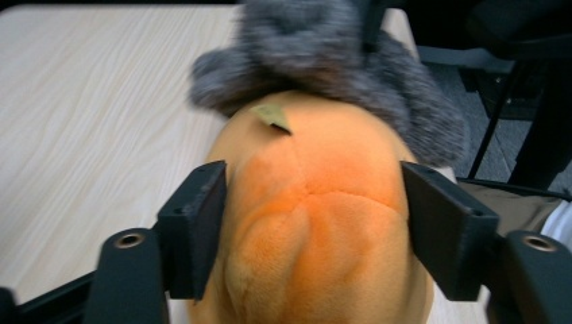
Input: Work out how far the surface at [258, 23] is from the surface at [217, 33]. Answer in cm.
Output: 30.1 cm.
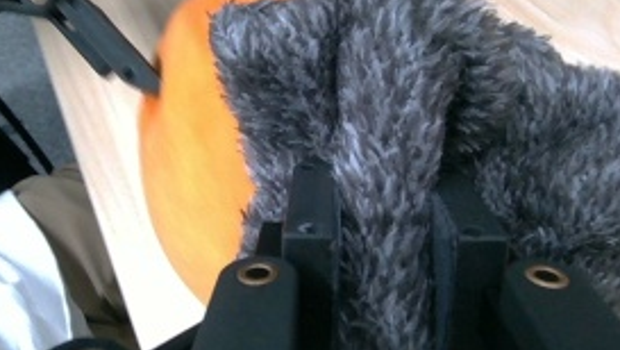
Input: Work out how far the surface at [12, 73] is from the surface at [221, 207]. Answer in cm.
Output: 159.5 cm.
